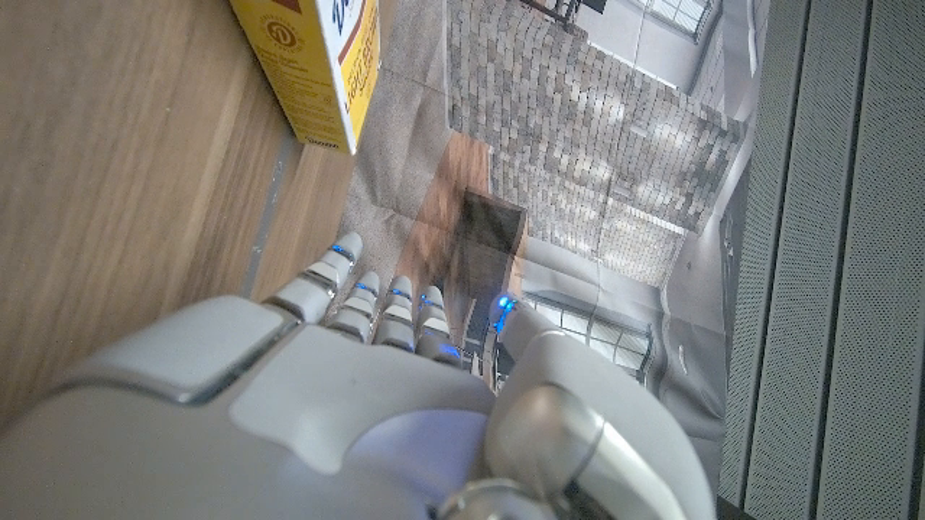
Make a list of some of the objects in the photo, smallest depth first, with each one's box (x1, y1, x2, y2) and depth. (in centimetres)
- gray perforated panel: [744, 0, 867, 519], 113.1 cm
- gray perforated panel: [718, 0, 806, 506], 136.3 cm

